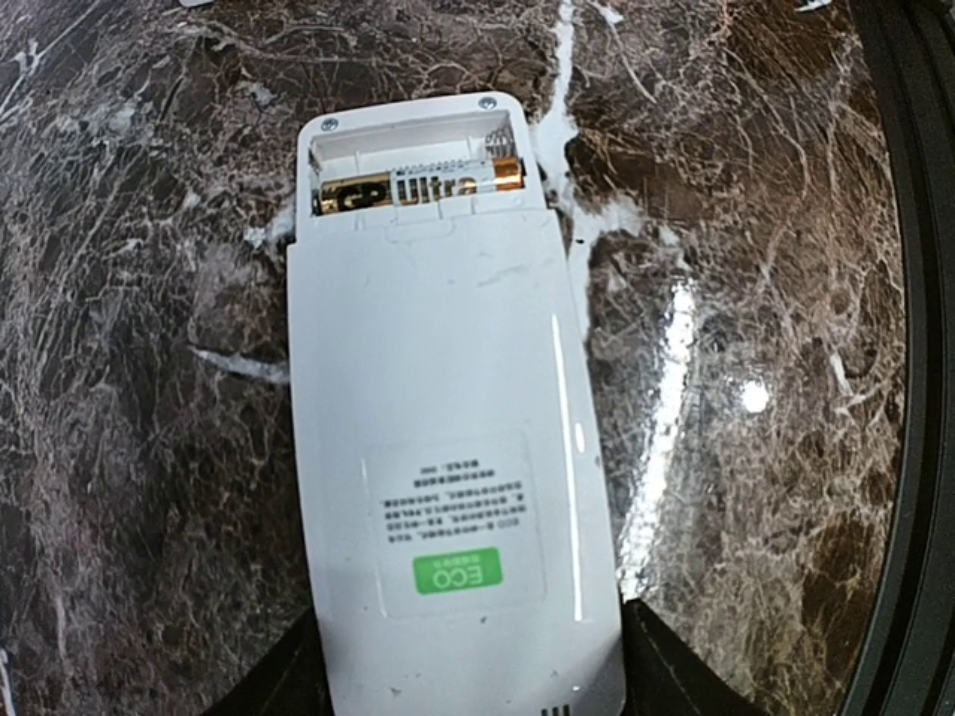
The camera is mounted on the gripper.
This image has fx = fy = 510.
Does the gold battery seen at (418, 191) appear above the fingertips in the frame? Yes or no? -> Yes.
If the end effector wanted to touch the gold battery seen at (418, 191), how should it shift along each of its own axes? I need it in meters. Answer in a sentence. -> The TCP reaches the gold battery seen at (418, 191) after a tool-frame translation of 0.012 m left, 0.078 m up and 0.042 m forward.
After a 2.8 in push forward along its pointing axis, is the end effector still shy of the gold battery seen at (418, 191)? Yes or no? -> No.
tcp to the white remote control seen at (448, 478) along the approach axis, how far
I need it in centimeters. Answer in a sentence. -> To be level with the white remote control seen at (448, 478), the gripper must still advance 0.7 cm.
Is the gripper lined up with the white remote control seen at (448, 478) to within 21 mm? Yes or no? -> No.
